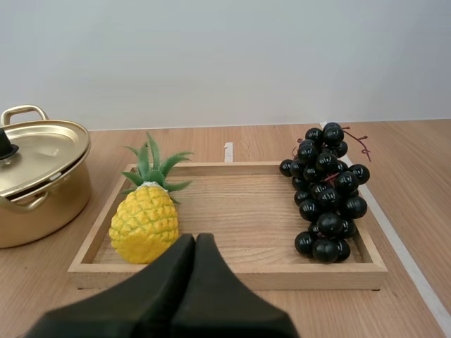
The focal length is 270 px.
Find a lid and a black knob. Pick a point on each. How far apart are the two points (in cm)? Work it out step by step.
Lid: pixel (51, 144), depth ~ 30.9 cm
Black knob: pixel (8, 149), depth ~ 28.1 cm
Offset across the image ~ 2.7 cm
Depth offset = 30.9 - 28.1 = 2.8 cm
Total distance = sqrt(offset across the image**2 + depth offset**2) = sqrt(2.7**2 + 2.8**2) = 3.9 cm
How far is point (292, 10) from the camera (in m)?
0.38
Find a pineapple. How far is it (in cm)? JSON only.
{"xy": [144, 223], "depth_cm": 21.4}
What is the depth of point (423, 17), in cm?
37.8
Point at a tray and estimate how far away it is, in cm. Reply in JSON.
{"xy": [242, 202], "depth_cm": 30.8}
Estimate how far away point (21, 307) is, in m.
0.23
